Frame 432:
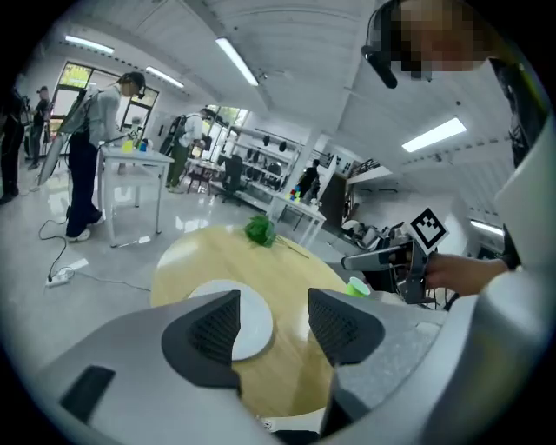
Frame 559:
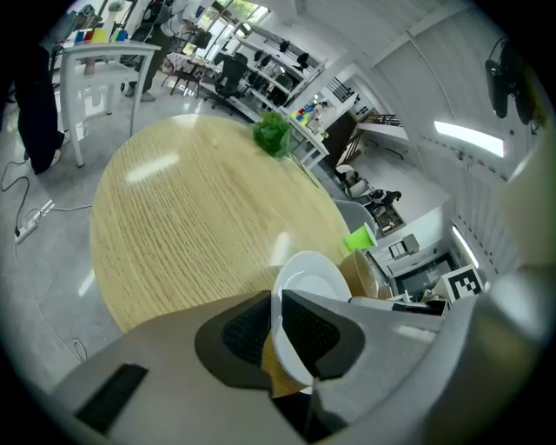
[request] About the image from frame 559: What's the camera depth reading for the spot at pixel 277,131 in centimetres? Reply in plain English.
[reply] The scene depth at the spot at pixel 277,131 is 29 cm.
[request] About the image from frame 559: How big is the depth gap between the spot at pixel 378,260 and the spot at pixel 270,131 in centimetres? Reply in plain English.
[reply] Along the optical axis, the spot at pixel 378,260 lies beyond the spot at pixel 270,131 by 303 cm.
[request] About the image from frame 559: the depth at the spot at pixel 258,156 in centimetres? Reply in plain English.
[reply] The range from the camera to the spot at pixel 258,156 is 28 cm.
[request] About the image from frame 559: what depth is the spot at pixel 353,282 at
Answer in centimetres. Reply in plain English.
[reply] The distance from the camera to the spot at pixel 353,282 is 20 cm.
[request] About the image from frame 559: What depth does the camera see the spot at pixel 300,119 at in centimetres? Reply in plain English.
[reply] The z-distance from the camera to the spot at pixel 300,119 is 134 cm.
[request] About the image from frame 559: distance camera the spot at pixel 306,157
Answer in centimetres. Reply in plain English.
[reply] The spot at pixel 306,157 is at a depth of 204 cm.
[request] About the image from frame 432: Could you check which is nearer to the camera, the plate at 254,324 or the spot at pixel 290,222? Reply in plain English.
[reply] From the camera's viewpoint, the closer of the plate at 254,324 and the spot at pixel 290,222 is the plate at 254,324.
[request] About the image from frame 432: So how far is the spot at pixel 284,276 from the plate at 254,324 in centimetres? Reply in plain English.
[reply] As the crow flies, the spot at pixel 284,276 to the plate at 254,324 is 18 cm.
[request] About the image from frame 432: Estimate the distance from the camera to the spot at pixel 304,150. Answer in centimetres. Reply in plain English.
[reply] Looking through the camera, the spot at pixel 304,150 is about 302 cm away.
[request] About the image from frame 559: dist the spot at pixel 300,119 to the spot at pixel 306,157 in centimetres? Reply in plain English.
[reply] The distance from the spot at pixel 300,119 to the spot at pixel 306,157 is 75 cm.
